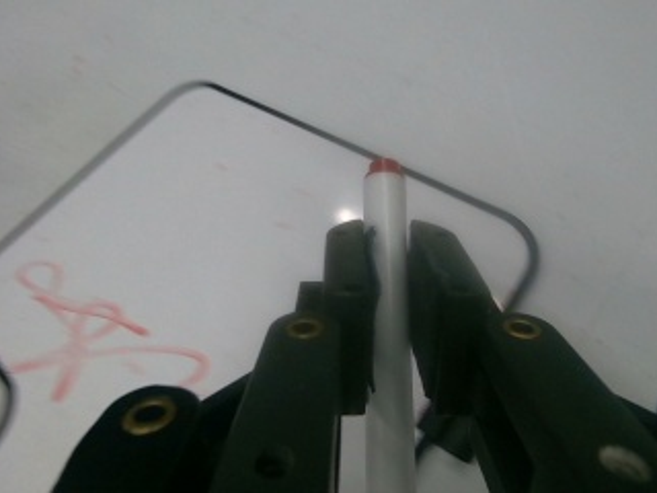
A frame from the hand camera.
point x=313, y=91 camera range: 22.4 centimeters
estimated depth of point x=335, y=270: 8.8 centimeters
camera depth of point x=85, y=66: 28.3 centimeters
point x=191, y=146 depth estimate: 21.9 centimeters
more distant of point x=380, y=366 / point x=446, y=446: Point x=446, y=446
